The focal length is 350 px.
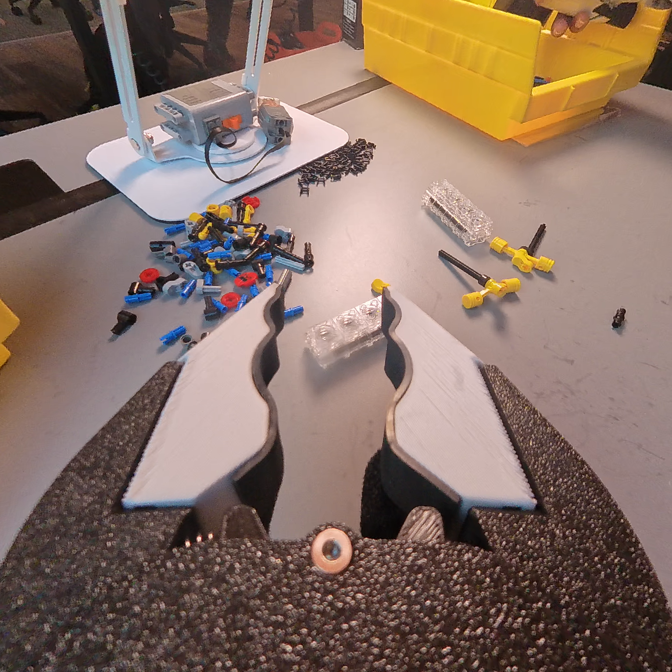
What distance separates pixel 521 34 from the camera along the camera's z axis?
29.8cm

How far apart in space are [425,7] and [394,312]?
43.0 cm

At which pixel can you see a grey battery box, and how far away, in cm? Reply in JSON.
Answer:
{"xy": [209, 111], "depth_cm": 32.0}

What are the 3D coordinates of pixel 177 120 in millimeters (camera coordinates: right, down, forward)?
(-143, -194, 312)

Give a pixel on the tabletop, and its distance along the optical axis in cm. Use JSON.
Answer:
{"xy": [600, 407], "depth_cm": 19.8}

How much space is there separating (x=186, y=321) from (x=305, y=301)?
78 mm

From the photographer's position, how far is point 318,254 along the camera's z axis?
0.269 metres

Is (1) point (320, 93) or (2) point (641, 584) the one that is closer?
(2) point (641, 584)

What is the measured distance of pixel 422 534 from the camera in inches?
2.30

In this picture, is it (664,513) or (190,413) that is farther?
(664,513)

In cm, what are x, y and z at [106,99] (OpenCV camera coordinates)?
(-108.4, -111.6, 163.8)

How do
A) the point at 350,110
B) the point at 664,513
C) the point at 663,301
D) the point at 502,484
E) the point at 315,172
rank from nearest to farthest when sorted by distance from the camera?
the point at 502,484 → the point at 664,513 → the point at 663,301 → the point at 315,172 → the point at 350,110

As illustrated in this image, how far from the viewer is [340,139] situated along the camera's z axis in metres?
0.370

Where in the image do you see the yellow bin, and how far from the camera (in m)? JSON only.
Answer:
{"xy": [455, 56], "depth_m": 0.367}

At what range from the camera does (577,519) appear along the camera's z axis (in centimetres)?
6.1

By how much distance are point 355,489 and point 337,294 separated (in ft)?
0.415

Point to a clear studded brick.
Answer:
[345,327]

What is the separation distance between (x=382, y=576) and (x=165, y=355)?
196mm

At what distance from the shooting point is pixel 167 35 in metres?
2.032

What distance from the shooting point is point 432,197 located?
0.977 ft

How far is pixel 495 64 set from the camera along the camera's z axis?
333 mm
